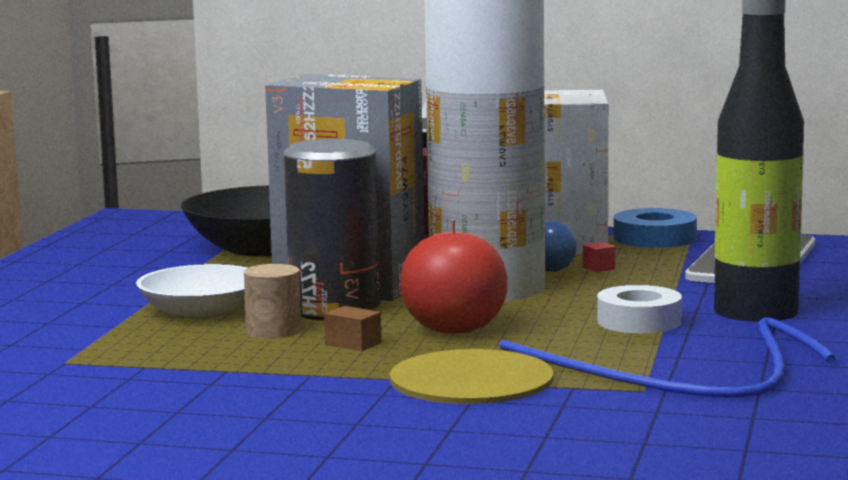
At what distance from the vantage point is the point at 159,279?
4.291 feet

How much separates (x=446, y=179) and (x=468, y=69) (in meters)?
0.085

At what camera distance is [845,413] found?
3.407 feet

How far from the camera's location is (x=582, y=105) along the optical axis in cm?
140.9

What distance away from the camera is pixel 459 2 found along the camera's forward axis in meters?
1.253

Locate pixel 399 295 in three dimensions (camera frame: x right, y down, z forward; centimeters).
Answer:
(-1.8, 4.2, 131.4)

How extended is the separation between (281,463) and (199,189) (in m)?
4.169

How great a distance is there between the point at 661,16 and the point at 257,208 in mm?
489

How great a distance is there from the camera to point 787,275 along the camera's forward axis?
1.232 meters

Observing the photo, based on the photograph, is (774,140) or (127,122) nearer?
(774,140)

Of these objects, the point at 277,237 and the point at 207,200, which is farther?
the point at 207,200

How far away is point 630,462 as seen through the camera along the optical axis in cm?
96.5

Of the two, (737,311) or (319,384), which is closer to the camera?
(319,384)

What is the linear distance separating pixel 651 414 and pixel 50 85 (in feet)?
14.351

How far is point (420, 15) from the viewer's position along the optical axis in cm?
182.5

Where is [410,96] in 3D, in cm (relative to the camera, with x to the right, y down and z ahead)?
(-1.0, -10.7, 130.6)

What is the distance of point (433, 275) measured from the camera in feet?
3.882

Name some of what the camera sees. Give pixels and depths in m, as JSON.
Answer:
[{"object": "block", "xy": [352, 328], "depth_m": 1.180}]
